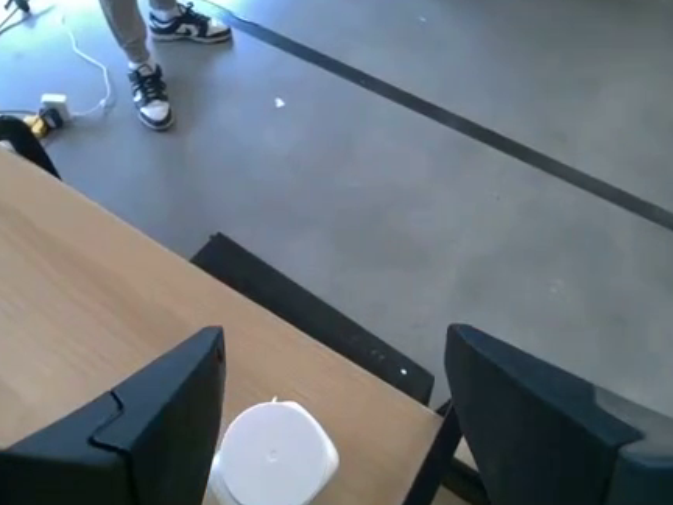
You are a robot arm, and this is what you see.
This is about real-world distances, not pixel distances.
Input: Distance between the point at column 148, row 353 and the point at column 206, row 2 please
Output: ~2008 mm
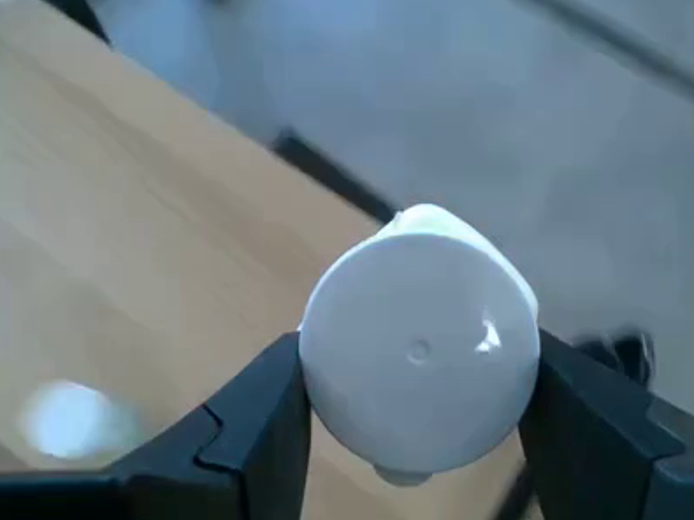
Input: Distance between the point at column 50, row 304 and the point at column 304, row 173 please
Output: ~146 mm
